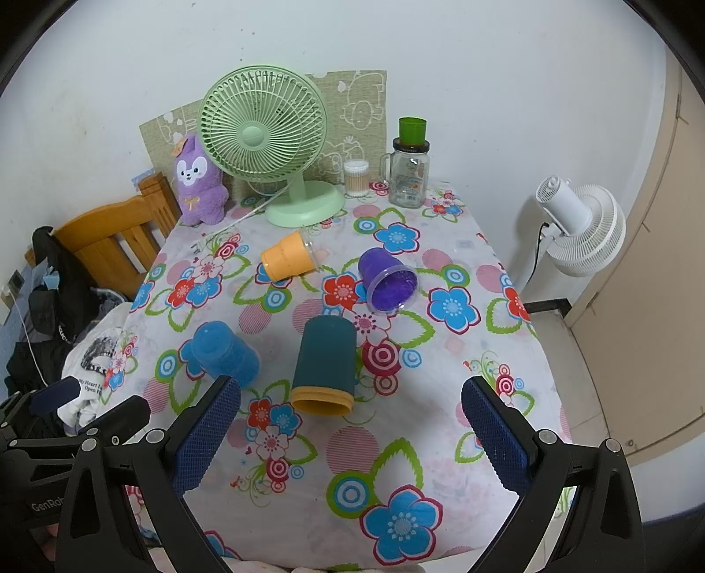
Need depth of the point at (420, 183) from the camera. Round it. About 0.49 m
What's the length of the vector from the point at (420, 183) to the point at (347, 485)? Round it. About 0.52 m
Give the depth of the point at (347, 485) relative to the camera. Round it. About 0.24 m
Let me know the depth of the point at (498, 137). Round it. About 0.53 m
Tell me: the point at (361, 92) or the point at (246, 154), which is nearer the camera? The point at (246, 154)
